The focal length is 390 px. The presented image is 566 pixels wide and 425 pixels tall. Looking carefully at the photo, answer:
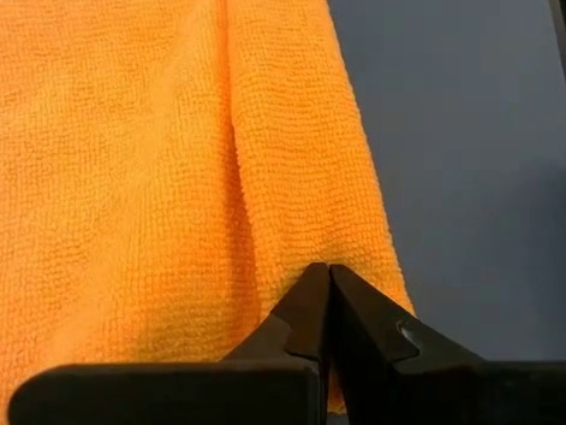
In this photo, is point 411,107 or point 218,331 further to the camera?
point 411,107

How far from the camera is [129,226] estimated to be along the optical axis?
10.8 centimetres

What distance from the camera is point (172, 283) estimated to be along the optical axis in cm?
10.1

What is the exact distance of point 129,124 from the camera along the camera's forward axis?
0.12 m

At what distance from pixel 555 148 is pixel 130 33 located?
0.17 m

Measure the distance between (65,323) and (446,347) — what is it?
9.0 cm

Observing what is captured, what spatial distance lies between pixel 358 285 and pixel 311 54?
77 millimetres

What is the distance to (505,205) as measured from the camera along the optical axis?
146 millimetres

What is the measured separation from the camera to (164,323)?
9.8 centimetres

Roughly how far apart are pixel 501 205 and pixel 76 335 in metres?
0.15

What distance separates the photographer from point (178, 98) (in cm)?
12.1

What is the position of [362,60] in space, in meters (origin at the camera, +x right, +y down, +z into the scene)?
(0.032, -0.061, 0.156)

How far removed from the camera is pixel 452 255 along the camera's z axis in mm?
136

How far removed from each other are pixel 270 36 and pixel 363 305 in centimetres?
9.0

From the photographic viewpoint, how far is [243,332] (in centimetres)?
10.5

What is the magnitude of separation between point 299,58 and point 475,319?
10.4 centimetres

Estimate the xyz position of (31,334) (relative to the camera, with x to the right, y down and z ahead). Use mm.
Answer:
(-64, 31, 99)

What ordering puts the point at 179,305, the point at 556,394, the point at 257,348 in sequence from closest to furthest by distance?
the point at 556,394 < the point at 257,348 < the point at 179,305

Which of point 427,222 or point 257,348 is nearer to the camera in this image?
point 257,348

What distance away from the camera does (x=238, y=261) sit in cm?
10.9

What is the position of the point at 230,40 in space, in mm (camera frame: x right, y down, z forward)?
(-17, -55, 126)

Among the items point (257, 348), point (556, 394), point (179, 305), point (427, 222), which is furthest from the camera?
point (427, 222)
